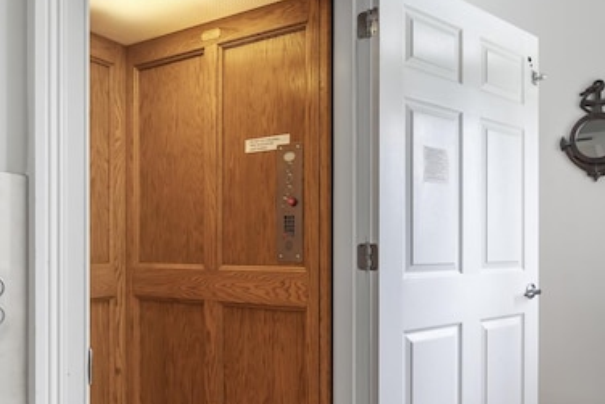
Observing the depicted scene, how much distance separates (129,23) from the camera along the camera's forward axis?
2.36 m

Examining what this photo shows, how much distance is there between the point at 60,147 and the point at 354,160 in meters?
1.04

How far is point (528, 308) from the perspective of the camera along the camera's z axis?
6.97 feet

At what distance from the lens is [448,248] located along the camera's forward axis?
6.06 ft

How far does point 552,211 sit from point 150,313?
7.28ft

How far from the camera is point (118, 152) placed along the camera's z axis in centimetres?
254

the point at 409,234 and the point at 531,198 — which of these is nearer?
the point at 409,234

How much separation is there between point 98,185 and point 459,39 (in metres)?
1.71

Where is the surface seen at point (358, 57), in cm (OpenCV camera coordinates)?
(20, -49, 175)

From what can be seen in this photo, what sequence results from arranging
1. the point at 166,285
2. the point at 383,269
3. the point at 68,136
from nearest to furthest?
the point at 68,136
the point at 383,269
the point at 166,285

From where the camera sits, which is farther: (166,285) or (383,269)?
(166,285)

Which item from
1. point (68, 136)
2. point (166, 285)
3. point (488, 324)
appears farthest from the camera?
point (166, 285)

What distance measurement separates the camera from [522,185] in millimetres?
2151

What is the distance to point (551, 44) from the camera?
281 cm

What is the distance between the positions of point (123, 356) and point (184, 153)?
994 mm

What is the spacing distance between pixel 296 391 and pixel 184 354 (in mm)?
650

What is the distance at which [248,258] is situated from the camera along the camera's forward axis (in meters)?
2.07

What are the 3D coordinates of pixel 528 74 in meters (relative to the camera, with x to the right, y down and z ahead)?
(1.05, -0.59, 2.23)

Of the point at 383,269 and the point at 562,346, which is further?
the point at 562,346

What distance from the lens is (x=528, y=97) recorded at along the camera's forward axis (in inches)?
87.2

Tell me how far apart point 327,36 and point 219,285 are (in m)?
1.08

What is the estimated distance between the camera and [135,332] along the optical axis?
2474 millimetres

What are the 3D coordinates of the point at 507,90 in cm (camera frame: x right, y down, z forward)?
(91, -49, 213)
